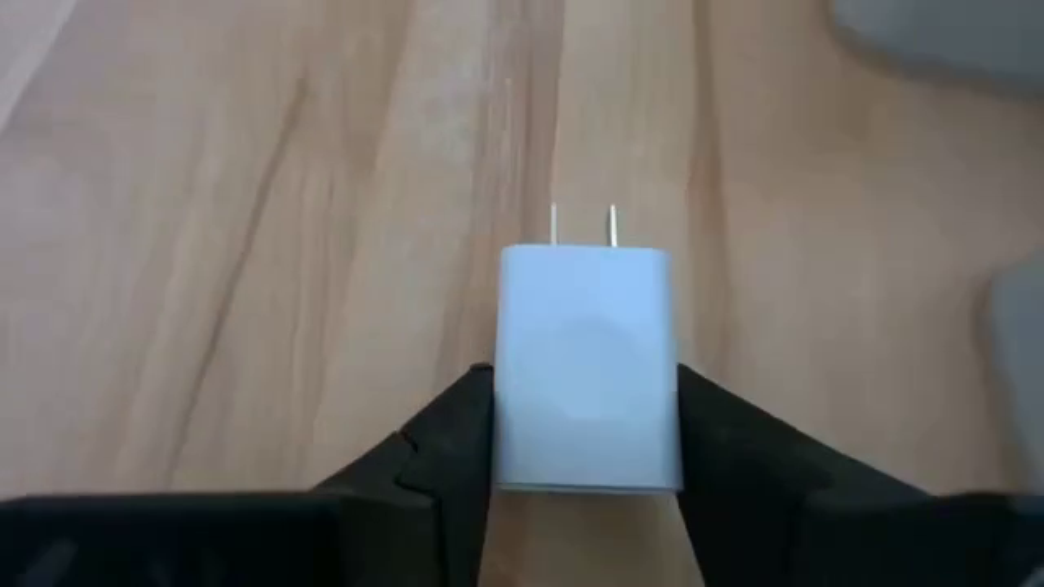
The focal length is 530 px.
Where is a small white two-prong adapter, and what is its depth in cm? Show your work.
Location: (584, 385)
Edge pixels: (588, 247), (588, 491)
Size in pixels = 491 − 247 = 244 px
Physical size ≈ 4.3 cm
Distance = focal length × physical size ÷ size in pixels = 530 × 4.3 ÷ 244 = 9.3 cm
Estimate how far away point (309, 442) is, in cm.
10.7
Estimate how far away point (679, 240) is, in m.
0.132
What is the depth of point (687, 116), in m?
0.148
